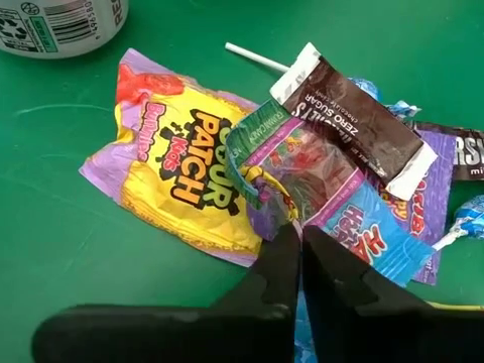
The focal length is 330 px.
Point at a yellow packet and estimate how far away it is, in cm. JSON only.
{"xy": [156, 169], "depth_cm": 11.5}
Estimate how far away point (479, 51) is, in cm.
21.3
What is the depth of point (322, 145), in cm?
13.7
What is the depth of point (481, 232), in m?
0.148
